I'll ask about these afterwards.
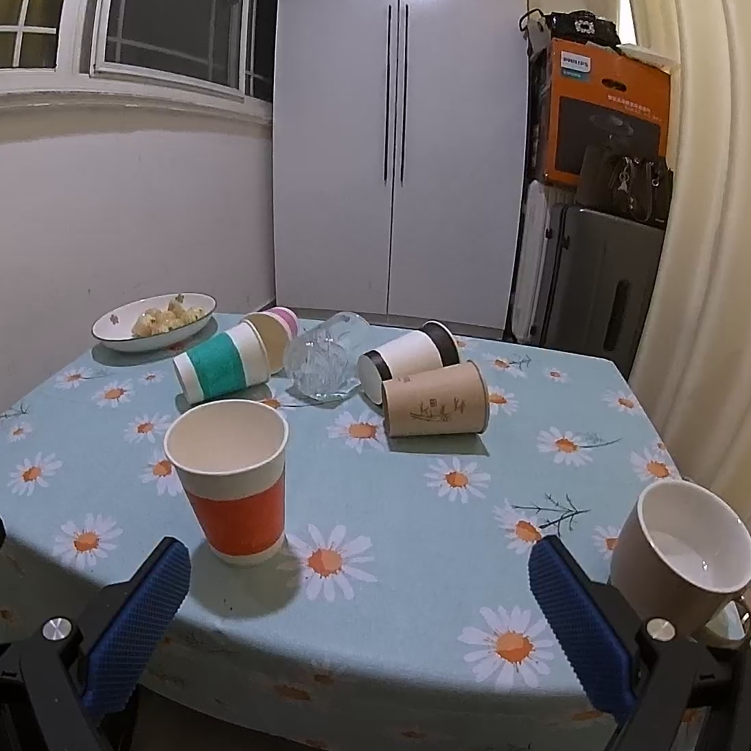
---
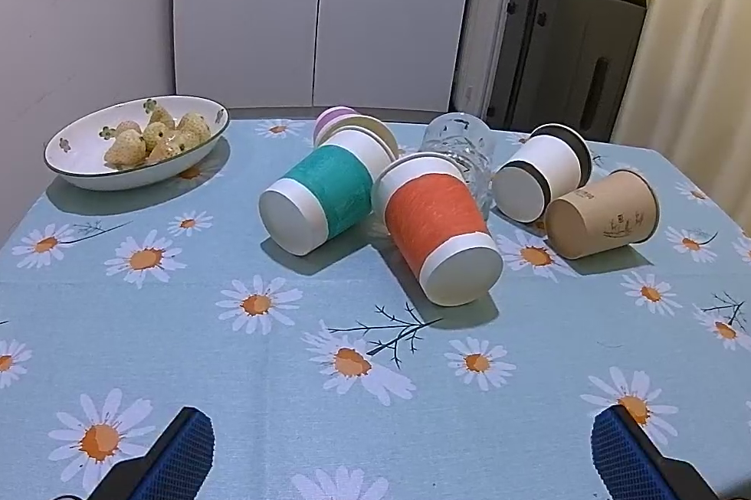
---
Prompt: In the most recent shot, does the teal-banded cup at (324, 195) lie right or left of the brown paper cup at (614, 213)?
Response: Left

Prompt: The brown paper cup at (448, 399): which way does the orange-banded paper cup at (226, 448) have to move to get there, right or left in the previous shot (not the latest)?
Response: Right

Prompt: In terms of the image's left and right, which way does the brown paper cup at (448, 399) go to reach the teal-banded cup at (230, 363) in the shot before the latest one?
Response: Left

